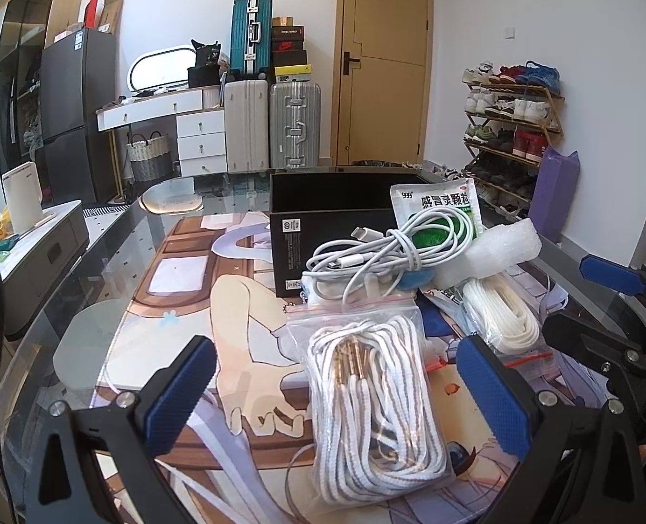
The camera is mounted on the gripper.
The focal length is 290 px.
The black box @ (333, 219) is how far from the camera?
20 centimetres.
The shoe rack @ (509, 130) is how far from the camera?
138 centimetres.
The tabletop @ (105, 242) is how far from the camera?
33 centimetres.
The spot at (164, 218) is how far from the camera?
40 centimetres.
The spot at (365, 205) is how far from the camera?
32 centimetres.
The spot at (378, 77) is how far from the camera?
210 centimetres.
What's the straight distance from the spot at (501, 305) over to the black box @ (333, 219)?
14 centimetres.
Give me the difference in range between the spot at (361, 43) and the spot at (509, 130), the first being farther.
52 centimetres.
